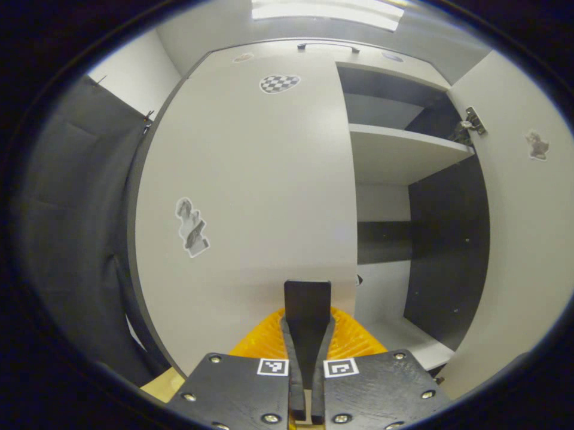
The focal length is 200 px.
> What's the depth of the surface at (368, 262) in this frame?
Estimated at 39.7 centimeters.
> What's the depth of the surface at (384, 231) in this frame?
Estimated at 39.5 centimeters.
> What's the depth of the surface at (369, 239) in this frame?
Estimated at 39.7 centimeters.
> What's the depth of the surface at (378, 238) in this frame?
Estimated at 39.5 centimeters.
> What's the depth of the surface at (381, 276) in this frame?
Estimated at 39.0 centimeters.
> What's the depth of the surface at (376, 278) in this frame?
Estimated at 39.1 centimeters.
